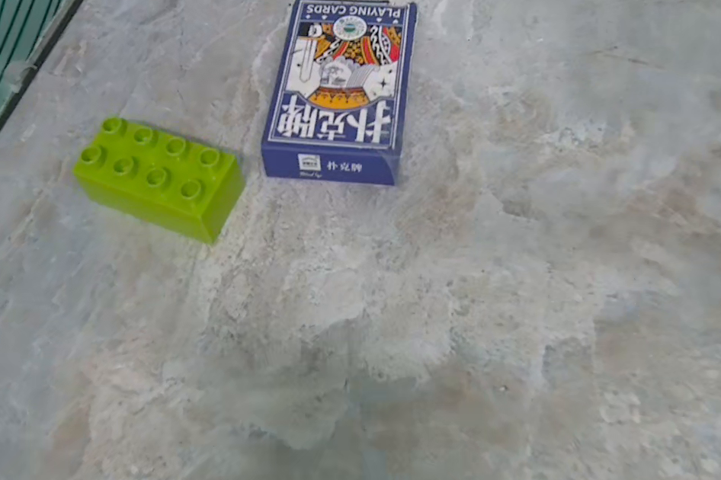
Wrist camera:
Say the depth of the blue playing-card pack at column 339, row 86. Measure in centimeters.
23.7
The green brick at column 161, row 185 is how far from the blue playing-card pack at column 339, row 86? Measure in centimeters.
9.1
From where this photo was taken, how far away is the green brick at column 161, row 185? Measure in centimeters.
21.9
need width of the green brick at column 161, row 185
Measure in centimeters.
3.8
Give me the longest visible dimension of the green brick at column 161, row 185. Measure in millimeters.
72
